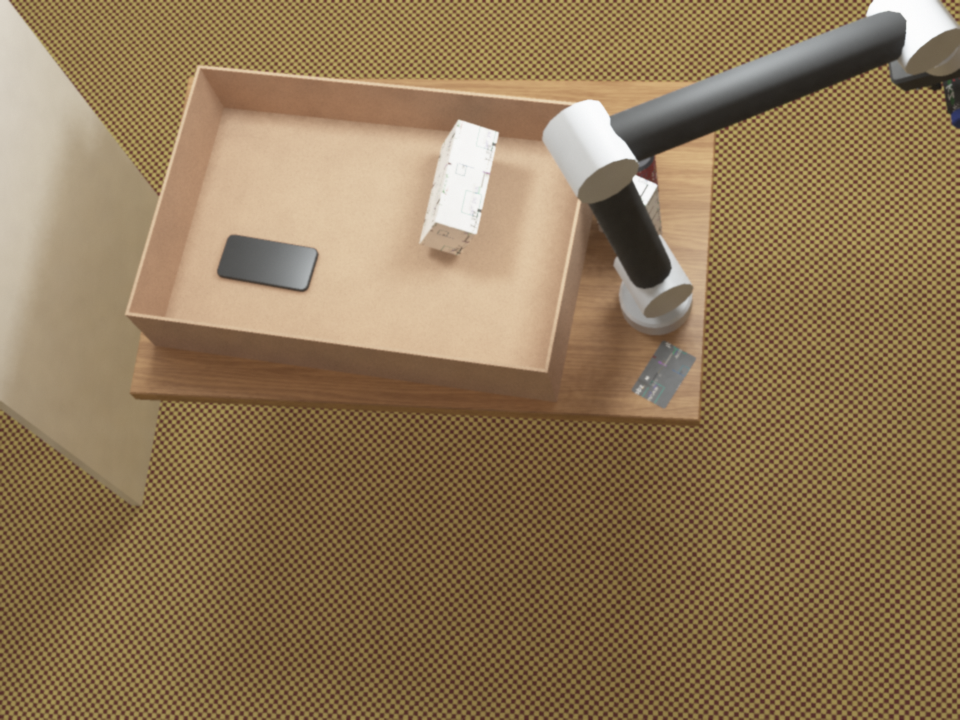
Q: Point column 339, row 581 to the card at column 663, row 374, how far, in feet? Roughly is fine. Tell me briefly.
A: Straight line: 3 ft.
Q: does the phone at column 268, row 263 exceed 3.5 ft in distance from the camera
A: Yes
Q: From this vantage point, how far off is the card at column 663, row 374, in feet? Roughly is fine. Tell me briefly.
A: Somewhere near 7 ft.
